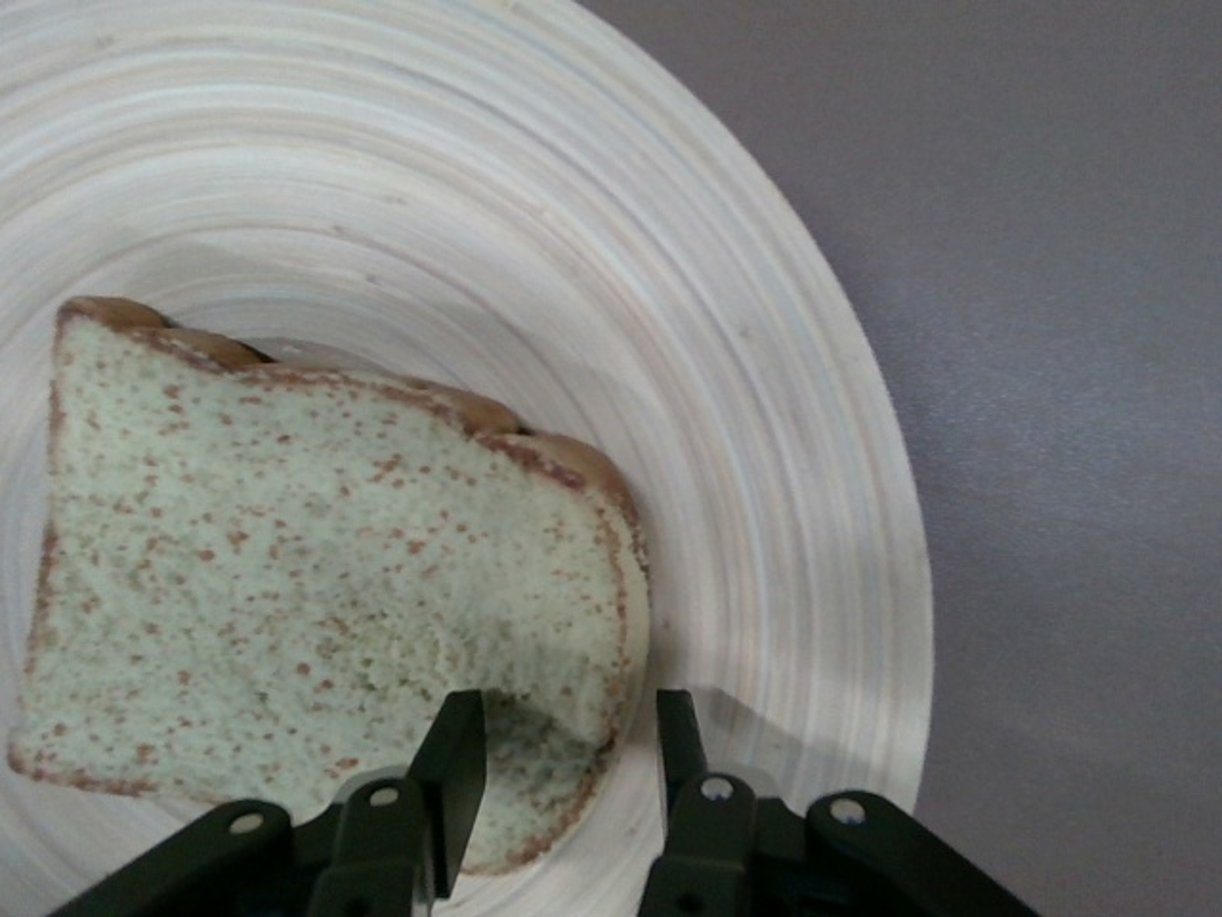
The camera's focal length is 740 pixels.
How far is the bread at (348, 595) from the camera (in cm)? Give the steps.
Actual size ≈ 13.3 cm
Opposite edges: (46, 532), (644, 657)
Size in pixels = √((644 − 46)² + (657 − 532)²) = 611 px
Depth = focal length × actual size / size in pixels = 740 × 13.3 / 611 = 16.1 cm
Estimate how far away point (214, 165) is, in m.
0.16
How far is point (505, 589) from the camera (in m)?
0.15
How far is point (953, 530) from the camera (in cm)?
17.8
